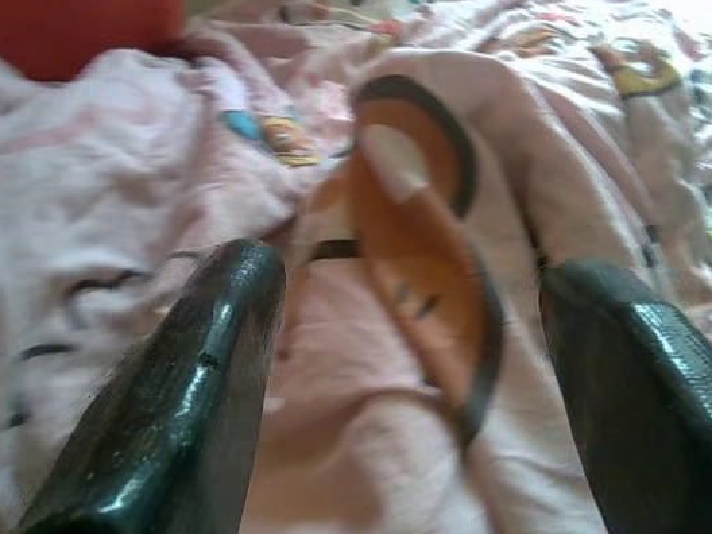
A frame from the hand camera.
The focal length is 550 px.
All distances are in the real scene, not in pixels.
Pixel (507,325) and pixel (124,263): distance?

0.183m

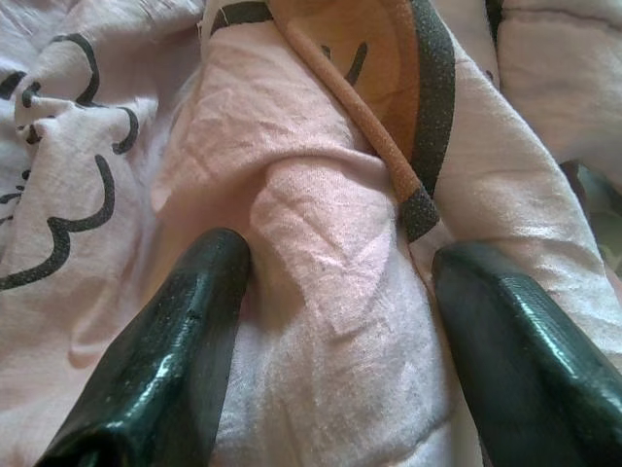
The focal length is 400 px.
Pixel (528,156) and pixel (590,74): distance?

0.051m

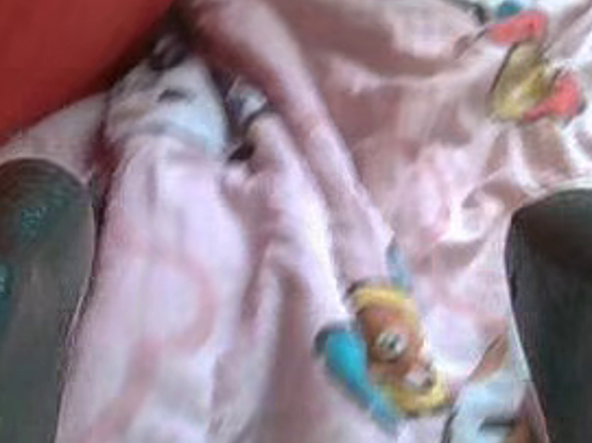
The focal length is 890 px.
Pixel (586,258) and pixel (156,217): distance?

0.324m

